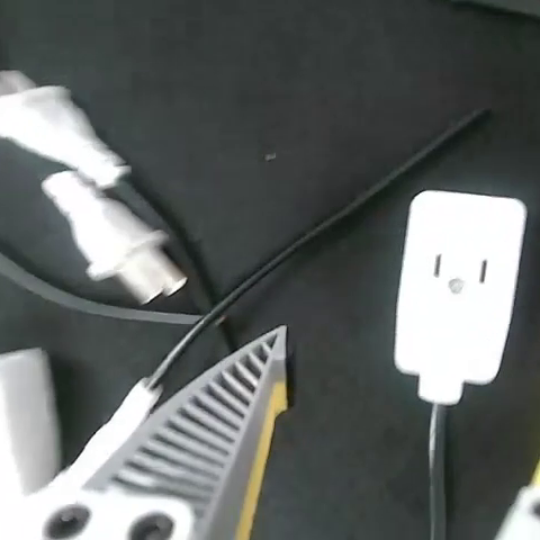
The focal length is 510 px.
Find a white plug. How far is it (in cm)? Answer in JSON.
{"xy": [462, 242], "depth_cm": 14.2}
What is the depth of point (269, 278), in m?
0.165
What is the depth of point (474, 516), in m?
0.156
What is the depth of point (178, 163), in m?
0.170
